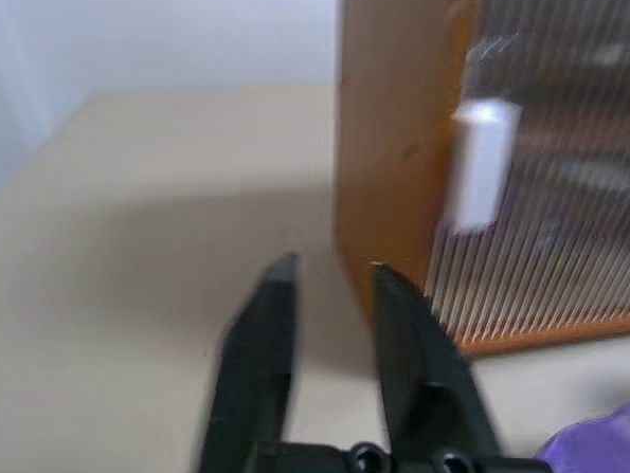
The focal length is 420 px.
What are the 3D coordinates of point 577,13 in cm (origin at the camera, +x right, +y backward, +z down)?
(9.6, -15.3, -8.2)

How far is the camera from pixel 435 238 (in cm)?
18.7

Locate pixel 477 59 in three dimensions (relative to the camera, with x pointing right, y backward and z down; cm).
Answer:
(5.8, -15.2, -6.4)

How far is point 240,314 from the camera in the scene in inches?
3.31

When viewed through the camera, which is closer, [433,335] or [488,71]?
[433,335]

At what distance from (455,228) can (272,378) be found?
13.0 centimetres

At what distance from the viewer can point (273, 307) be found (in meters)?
0.084

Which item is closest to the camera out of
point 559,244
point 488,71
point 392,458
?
point 392,458

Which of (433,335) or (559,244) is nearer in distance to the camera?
(433,335)

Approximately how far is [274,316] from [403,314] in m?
0.027

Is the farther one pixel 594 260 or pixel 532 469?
pixel 594 260

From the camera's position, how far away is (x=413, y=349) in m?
0.078

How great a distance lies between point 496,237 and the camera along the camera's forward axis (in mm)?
196

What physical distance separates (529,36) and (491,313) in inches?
5.47

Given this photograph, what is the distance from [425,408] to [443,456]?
0.014 metres

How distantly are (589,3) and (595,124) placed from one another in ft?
0.161

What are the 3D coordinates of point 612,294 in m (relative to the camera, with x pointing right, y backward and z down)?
(0.173, -0.243, 0.034)

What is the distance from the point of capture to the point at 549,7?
0.149 m

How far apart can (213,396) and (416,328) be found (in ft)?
0.130

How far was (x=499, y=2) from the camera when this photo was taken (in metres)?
0.144

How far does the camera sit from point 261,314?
82 mm

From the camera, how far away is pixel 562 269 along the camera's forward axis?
0.222 m

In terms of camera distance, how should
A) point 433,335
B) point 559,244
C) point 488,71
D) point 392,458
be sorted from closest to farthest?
point 392,458
point 433,335
point 488,71
point 559,244
